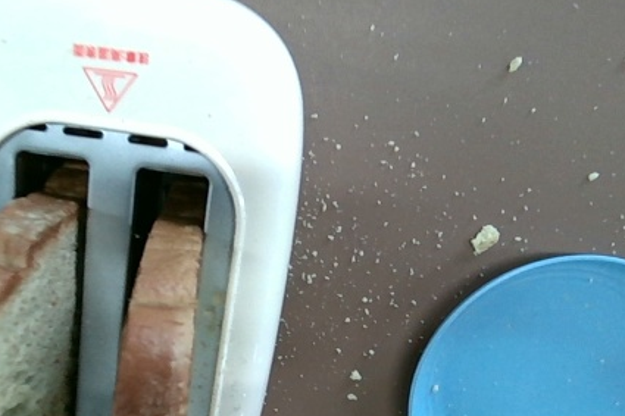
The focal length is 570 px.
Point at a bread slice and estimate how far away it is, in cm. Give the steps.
Pixel: (153, 377)
Opposite edges: (116, 384), (186, 394)
Apparent size = sqrt((186 - 116)^2 + (394 - 384)^2) = 71 px
Physical size: about 1.7 cm
Depth = focal length * physical size / apparent size = 570 * 1.7 / 71 = 13.6 cm
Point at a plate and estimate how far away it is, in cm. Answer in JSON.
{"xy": [559, 391], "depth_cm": 38.4}
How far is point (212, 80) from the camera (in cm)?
18.2
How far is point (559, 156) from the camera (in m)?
0.35
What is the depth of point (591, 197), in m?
0.35
